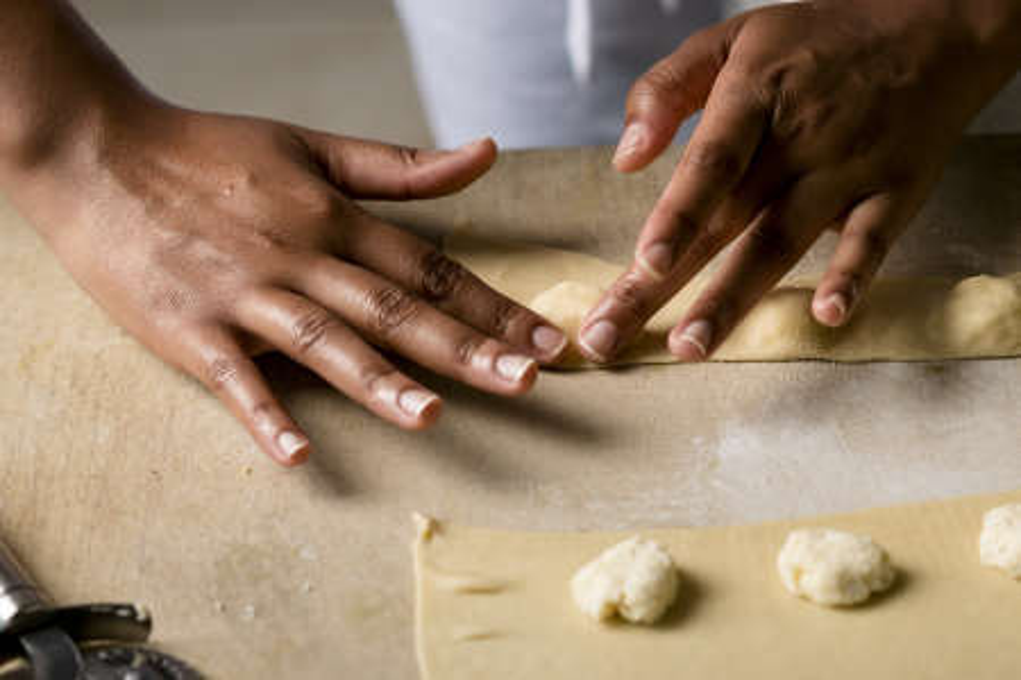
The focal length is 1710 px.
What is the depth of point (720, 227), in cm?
54.8
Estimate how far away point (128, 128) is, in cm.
57.0
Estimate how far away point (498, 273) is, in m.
0.59
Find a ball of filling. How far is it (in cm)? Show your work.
Location: (833, 567)
Edges: (777, 558), (892, 574)
Span in pixels = √((892 - 777)² + (574 - 558)²) = 116 px
Real span ≈ 3.2 cm
Depth = focal length × real span / span in pixels = 1710 × 3.2 / 116 = 47.2 cm
